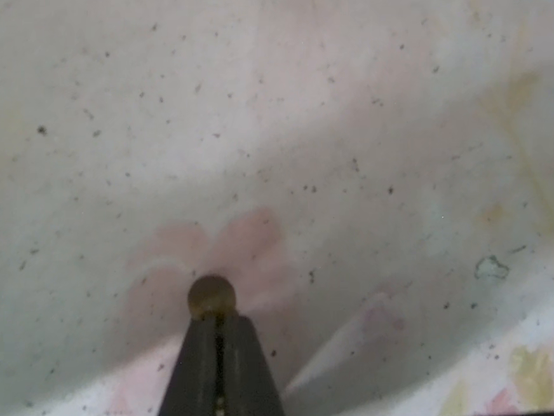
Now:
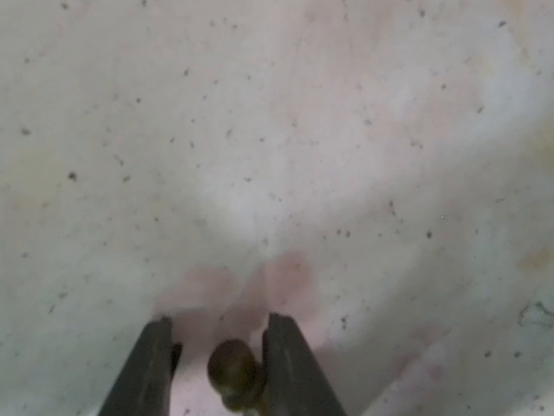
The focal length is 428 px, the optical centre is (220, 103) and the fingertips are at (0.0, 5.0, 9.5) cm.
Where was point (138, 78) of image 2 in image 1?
[106, 32]
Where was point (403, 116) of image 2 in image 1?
[364, 74]
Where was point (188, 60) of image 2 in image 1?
[156, 15]
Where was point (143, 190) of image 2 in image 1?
[114, 145]
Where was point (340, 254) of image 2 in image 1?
[307, 209]
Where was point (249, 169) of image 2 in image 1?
[218, 125]
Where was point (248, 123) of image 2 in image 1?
[216, 78]
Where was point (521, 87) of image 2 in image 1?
[474, 49]
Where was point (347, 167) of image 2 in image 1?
[313, 124]
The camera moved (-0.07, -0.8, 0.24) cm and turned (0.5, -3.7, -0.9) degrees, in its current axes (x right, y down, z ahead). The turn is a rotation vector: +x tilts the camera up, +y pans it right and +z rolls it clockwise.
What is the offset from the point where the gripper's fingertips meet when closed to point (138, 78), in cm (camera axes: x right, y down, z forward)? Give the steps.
Same point in image 1: (106, 32)
Lens distortion: small, but non-square pixels can throw off triangulation
Depth by eye ~ 8.3 cm
Right of the camera = (x - centre x) * depth / focal length = (138 - 220) * 8.3 / 428 = -1.6 cm
Down from the camera = (y - centre y) * depth / focal length = (78 - 103) * 8.3 / 428 = -0.5 cm
Offset = (right, down, depth) - fingertips = (-1.6, -0.5, 8.3) - (0.0, 5.0, 9.5) = (-1.6, -5.5, -1.2) cm
Would closing now pinch that exact spot? no
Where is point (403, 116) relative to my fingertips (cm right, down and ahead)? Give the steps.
Same point in image 1: (364, 74)
Lens distortion: small, but non-square pixels can throw off triangulation
Depth by eye ~ 10.5 cm
Right of the camera = (x - centre x) * depth / focal length = (403 - 220) * 10.5 / 428 = 4.5 cm
Down from the camera = (y - centre y) * depth / focal length = (116 - 103) * 10.5 / 428 = 0.3 cm
Offset = (right, down, depth) - fingertips = (4.5, 0.3, 10.5) - (0.0, 5.0, 9.5) = (4.5, -4.7, 1.0) cm
Would closing now pinch that exact spot? no
